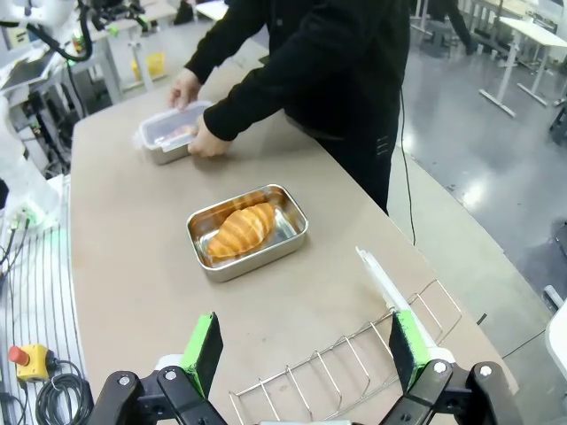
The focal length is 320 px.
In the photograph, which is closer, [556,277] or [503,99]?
[556,277]

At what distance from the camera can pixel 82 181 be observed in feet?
2.255

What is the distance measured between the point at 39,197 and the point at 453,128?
2.678m

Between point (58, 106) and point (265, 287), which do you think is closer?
point (265, 287)

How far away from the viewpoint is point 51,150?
194.9 cm

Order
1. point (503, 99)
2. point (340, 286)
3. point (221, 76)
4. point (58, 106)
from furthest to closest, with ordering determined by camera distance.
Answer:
point (503, 99), point (58, 106), point (221, 76), point (340, 286)

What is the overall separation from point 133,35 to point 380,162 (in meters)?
2.371

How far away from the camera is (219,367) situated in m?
0.423

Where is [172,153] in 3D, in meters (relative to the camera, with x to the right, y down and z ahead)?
(-0.254, -0.153, 0.690)

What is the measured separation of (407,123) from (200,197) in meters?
2.163

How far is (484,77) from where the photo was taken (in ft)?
9.719

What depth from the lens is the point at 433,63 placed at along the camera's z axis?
3.111 m

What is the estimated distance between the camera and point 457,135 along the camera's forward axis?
7.280ft

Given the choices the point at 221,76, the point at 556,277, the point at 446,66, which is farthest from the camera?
the point at 446,66

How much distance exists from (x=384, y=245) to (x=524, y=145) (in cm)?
259.1

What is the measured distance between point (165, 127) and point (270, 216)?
40.4cm

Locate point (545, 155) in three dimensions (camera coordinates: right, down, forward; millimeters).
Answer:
(2268, -567, 2082)

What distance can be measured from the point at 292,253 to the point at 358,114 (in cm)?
34.4

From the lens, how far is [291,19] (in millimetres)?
566

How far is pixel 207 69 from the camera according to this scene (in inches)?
29.12

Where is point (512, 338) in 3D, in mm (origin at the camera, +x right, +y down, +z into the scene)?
(1117, 578, 1211)

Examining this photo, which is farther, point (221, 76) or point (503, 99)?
point (503, 99)

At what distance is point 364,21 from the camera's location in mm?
465
